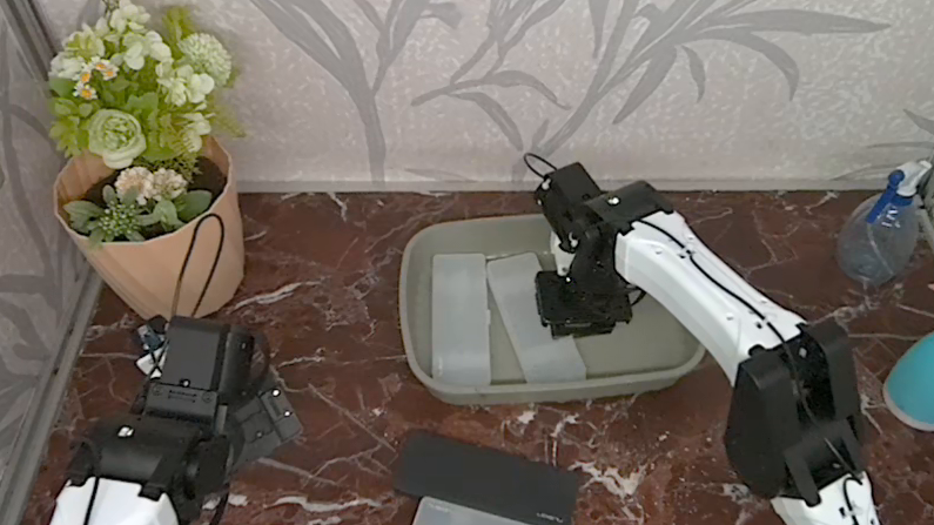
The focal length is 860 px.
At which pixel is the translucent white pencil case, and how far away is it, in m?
(458, 317), 1.066 m
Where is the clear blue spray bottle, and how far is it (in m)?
(879, 228), 1.064 m
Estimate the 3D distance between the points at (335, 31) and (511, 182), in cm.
34.6
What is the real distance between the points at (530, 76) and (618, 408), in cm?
44.2
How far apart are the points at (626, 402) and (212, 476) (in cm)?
55.9
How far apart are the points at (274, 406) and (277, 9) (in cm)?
53.4
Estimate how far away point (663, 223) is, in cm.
77.1
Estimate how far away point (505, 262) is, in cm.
112.1
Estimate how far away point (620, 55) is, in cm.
111.5
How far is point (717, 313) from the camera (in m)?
0.697
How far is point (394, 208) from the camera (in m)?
1.217
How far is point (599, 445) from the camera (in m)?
0.982
